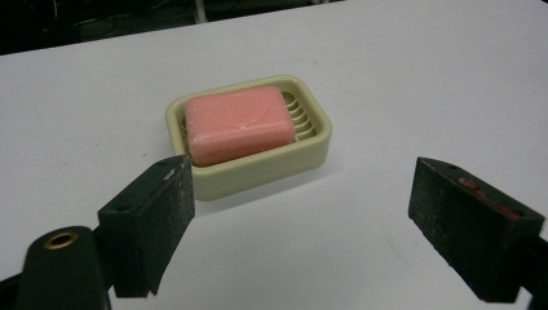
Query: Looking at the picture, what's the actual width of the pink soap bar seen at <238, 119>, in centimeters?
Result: ~7.5 centimeters
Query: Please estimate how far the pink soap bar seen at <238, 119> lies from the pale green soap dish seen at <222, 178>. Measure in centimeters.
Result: ~4.4 centimeters
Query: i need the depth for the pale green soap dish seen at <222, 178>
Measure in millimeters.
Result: ~198 millimeters
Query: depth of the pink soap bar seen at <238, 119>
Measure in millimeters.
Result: ~204 millimeters
